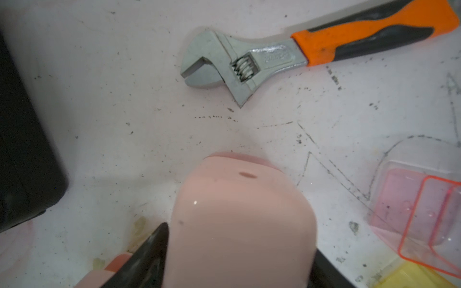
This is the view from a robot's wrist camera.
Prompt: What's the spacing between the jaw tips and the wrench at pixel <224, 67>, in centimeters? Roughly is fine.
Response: 10

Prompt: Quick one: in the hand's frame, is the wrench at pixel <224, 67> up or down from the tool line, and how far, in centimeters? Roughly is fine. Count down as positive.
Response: -8

